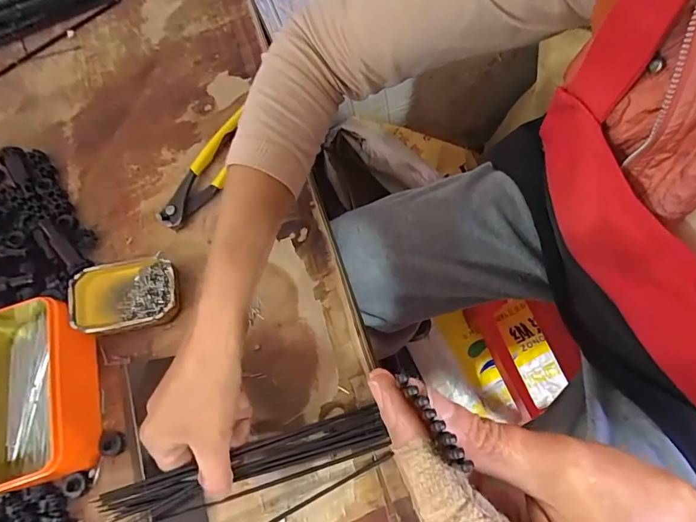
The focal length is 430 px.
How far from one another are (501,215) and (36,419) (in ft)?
1.556

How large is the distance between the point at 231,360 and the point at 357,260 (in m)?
0.188

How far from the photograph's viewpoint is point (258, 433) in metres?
0.365

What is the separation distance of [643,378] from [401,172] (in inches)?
24.05

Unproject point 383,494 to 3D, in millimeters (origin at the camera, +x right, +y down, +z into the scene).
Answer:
(27, 176, 326)

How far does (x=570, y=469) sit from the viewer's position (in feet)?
0.520

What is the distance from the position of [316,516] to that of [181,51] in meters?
0.485

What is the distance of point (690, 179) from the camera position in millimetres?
198

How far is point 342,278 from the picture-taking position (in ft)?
1.284

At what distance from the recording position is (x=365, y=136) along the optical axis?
91.1cm

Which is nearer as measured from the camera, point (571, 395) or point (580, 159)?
point (580, 159)

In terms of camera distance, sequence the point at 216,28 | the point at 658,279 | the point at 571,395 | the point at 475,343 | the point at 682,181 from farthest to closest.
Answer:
the point at 475,343 > the point at 216,28 > the point at 571,395 > the point at 658,279 > the point at 682,181

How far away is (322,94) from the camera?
0.337m

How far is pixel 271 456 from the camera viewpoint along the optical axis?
0.337m

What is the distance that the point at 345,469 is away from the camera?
339 millimetres

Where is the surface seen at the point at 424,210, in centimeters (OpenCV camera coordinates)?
(8.2, -5.4, 46.1)

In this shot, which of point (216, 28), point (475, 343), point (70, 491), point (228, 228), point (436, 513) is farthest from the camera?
point (475, 343)

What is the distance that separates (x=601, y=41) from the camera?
7.94 inches

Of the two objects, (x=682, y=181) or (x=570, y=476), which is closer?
(x=570, y=476)

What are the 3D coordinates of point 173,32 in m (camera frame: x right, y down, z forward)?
(-0.193, -0.256, 0.503)

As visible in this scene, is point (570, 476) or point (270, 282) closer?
point (570, 476)

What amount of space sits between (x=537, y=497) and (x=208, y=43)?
20.68 inches

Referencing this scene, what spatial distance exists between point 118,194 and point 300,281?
222 mm
